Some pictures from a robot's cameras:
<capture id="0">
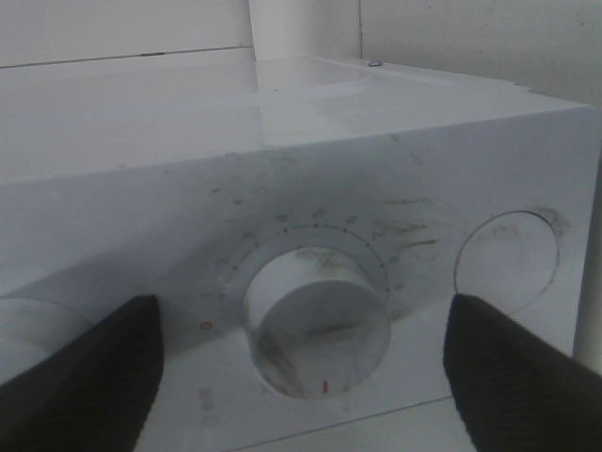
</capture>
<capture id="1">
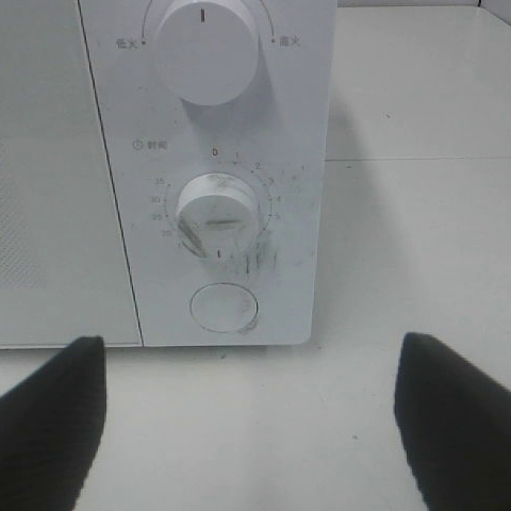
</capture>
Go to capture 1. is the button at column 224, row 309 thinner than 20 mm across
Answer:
no
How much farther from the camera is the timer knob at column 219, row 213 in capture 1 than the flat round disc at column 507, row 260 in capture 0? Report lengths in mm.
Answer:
82 mm
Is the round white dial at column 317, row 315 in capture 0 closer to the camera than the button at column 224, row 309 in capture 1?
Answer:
yes
